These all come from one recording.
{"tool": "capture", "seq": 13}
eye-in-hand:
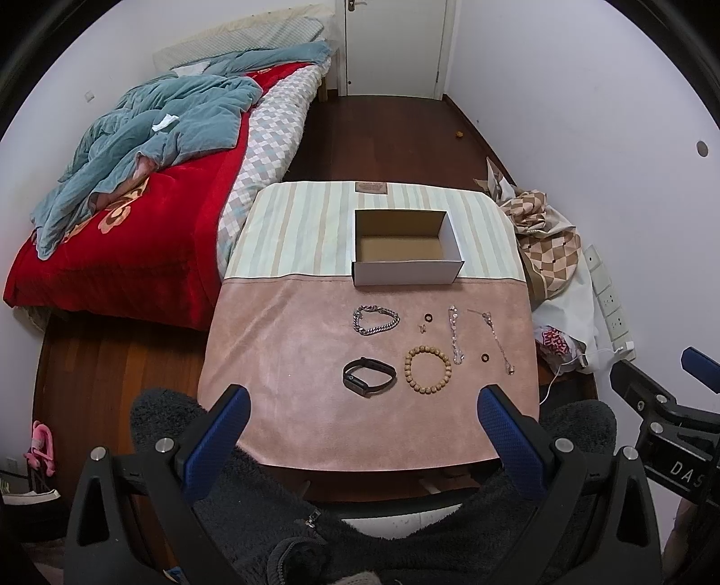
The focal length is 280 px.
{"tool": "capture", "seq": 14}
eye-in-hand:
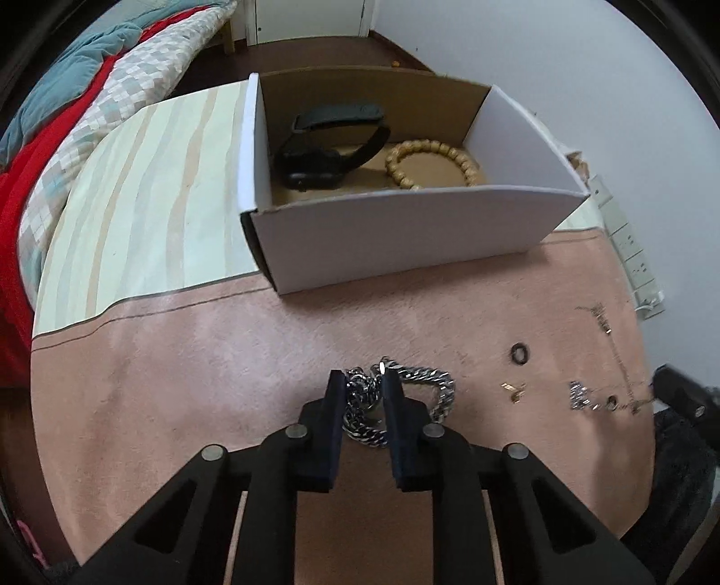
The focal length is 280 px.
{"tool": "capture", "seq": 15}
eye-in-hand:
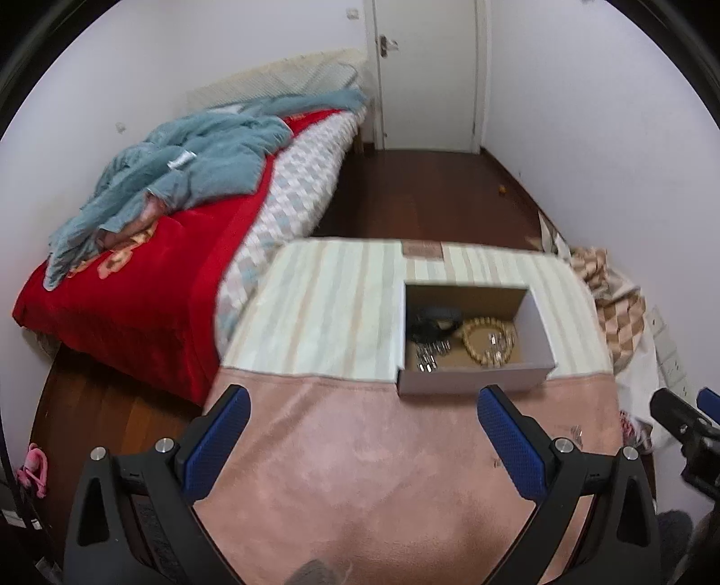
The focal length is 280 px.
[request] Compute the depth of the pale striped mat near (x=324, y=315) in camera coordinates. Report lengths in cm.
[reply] 40.3
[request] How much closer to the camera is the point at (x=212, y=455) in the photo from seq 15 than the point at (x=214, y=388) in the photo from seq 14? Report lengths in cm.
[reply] 5.1
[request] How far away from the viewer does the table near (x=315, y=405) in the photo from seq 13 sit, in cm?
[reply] 38.8
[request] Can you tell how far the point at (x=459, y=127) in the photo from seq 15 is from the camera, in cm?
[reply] 190.0
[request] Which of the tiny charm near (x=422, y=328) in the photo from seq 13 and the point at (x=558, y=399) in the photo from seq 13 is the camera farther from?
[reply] point at (x=558, y=399) in the photo from seq 13
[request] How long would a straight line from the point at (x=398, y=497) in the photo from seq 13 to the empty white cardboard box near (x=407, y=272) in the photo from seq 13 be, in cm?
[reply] 67.8
